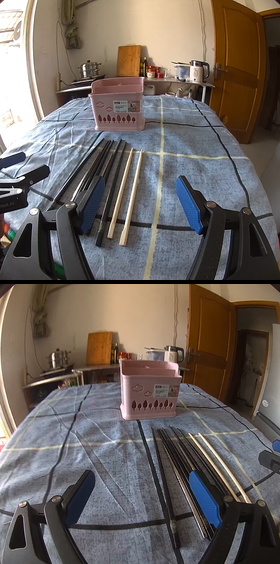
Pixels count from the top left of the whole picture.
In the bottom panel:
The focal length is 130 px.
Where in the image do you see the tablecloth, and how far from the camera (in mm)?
(92,447), 233 mm

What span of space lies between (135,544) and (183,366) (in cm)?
165.9

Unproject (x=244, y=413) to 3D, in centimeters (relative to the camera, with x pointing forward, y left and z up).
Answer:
(236.7, -240.1, 29.5)

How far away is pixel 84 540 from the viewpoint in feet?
0.314

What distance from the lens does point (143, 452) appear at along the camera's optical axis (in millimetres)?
231

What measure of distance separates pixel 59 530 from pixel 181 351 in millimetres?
1553

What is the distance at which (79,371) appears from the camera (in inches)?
44.78

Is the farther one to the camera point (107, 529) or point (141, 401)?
point (141, 401)

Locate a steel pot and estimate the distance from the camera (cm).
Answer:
[57, 358], 111.6 cm

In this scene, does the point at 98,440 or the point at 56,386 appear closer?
the point at 98,440

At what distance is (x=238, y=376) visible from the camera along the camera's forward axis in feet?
8.077

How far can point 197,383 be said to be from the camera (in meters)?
1.533

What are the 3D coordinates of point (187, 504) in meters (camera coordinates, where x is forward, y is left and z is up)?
(0.144, -0.063, -0.106)

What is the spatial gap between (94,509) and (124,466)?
85 mm

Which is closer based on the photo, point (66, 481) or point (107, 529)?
point (107, 529)

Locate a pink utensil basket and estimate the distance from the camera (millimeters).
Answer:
(149, 391), 310 millimeters

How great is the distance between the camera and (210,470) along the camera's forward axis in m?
0.192

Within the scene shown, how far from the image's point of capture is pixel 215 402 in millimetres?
490

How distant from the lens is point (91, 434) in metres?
0.268

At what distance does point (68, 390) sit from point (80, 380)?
0.748 meters
